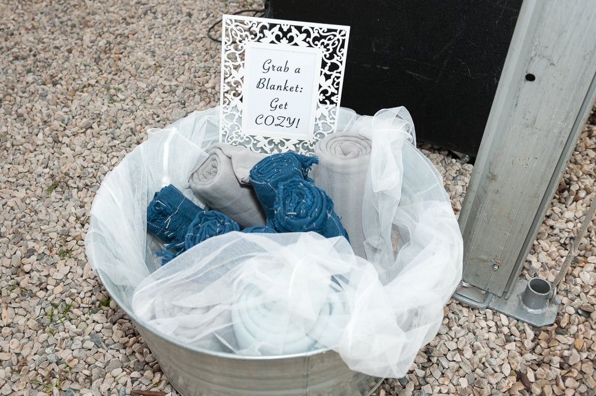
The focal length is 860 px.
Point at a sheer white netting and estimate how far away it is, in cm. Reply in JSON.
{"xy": [286, 265], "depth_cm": 126.1}
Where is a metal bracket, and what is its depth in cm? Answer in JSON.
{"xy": [516, 302], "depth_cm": 166.7}
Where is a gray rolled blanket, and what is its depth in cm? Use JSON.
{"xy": [344, 179], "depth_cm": 147.6}
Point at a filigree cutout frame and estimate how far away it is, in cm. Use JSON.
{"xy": [287, 40], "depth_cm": 150.8}
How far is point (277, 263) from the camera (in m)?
1.272
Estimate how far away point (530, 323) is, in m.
1.629
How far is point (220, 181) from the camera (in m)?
1.450
